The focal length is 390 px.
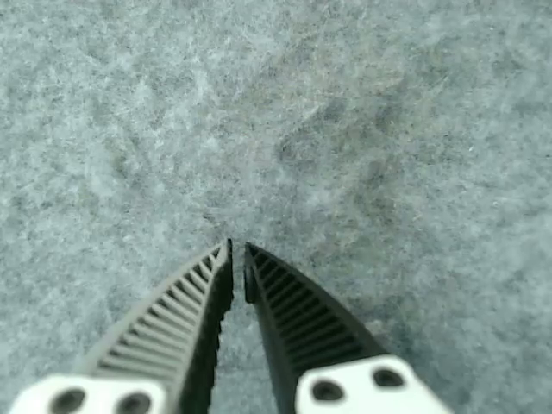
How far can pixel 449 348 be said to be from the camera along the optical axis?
13.6cm

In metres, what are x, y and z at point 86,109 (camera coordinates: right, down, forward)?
(-0.075, -0.041, 0.155)

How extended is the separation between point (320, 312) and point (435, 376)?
67mm

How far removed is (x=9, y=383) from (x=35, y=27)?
14.0 cm

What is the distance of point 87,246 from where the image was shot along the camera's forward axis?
5.68 inches

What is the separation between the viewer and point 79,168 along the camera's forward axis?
5.91 inches

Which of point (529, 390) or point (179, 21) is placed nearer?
point (529, 390)

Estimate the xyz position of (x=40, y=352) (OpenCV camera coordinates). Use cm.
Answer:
(-8.2, 5.0, 13.7)

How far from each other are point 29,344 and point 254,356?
3.13 inches

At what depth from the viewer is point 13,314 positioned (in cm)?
14.0

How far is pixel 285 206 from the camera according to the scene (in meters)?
0.146

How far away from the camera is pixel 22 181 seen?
15.0 centimetres

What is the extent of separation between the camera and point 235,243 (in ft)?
0.470

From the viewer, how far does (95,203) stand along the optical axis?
0.147 m

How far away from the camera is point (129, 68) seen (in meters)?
0.158

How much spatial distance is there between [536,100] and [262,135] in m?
0.110

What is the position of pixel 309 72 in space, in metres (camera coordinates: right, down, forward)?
(0.014, -0.056, 0.157)

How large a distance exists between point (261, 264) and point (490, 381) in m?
0.090

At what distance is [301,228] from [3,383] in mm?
118
